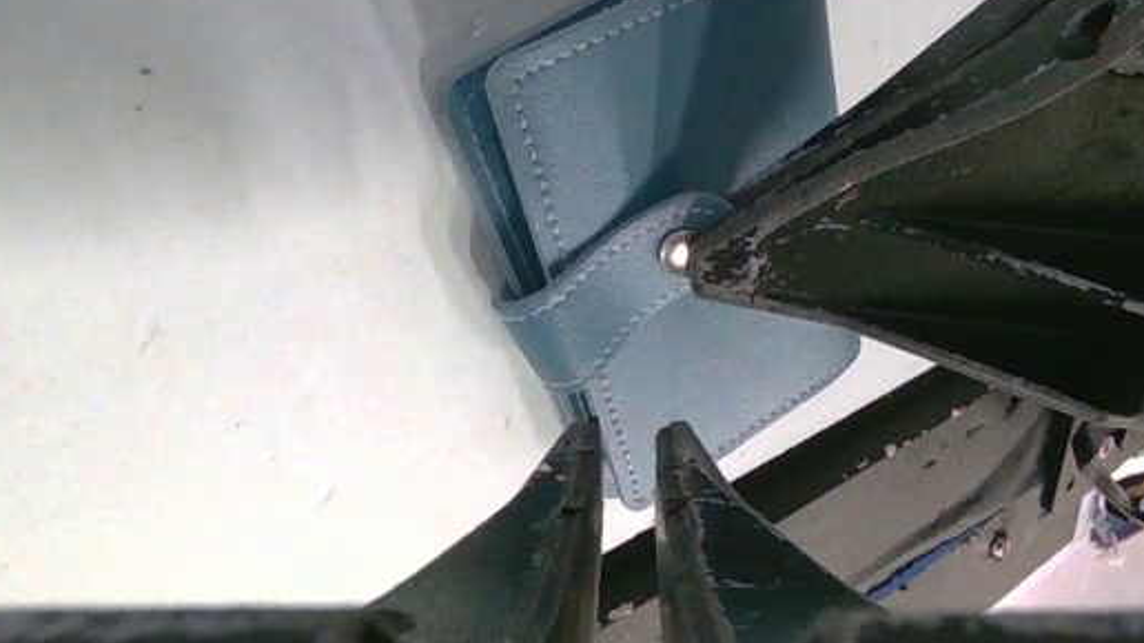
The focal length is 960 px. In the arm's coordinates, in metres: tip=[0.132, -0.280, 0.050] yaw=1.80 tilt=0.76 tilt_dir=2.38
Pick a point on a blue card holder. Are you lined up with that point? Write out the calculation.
Blue card holder: pixel (652, 100)
Where the gripper would land, going straight down: (481, 341)
Gap right in the image ≈ 0.030 m
Gap up in the image ≈ 0.043 m
Image right, in the arm's axes = (cos(yaw), sin(yaw)) = (cos(1.80), sin(1.80)) = (-0.227, 0.974)
Image up, in the arm's axes = (-sin(yaw), cos(yaw)) = (-0.974, -0.227)
Move = gap right × image right + gap up × image up = 0.030 × (-0.227, 0.974) + 0.043 × (-0.974, -0.227) = (-0.049, 0.019) m
Target = tip + move = (0.132, -0.280) + (-0.049, 0.019) = (0.083, -0.261) m
Distance to move = √((-0.049)² + 0.019²) = 0.053 m
Lined up (within 0.02 m)? 0.053 ≥ 0.02, so no
